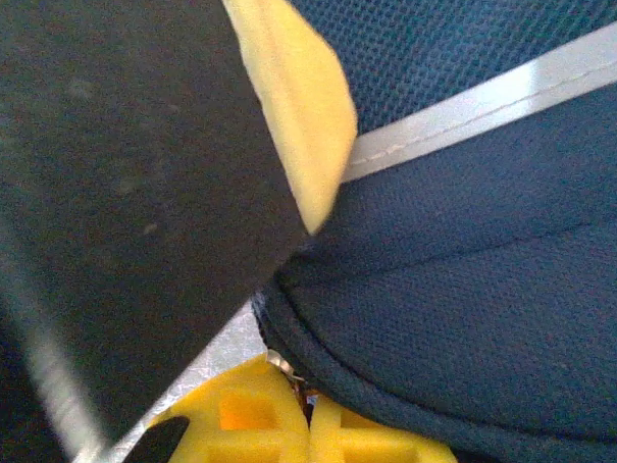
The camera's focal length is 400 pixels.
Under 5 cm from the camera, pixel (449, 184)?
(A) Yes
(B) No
B
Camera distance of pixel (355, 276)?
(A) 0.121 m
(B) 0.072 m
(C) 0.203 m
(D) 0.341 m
B
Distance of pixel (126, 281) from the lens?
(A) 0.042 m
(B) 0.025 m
A
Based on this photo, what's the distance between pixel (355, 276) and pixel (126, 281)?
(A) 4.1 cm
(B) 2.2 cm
A
